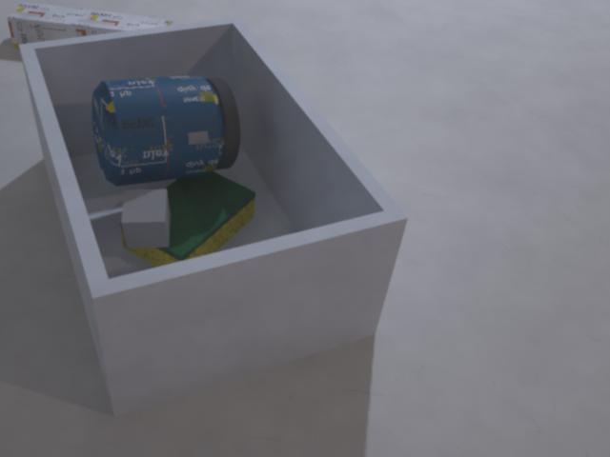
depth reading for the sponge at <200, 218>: 0.53 meters
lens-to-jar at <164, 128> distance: 0.49 meters
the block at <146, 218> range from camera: 0.47 meters
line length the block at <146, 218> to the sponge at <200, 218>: 0.06 meters
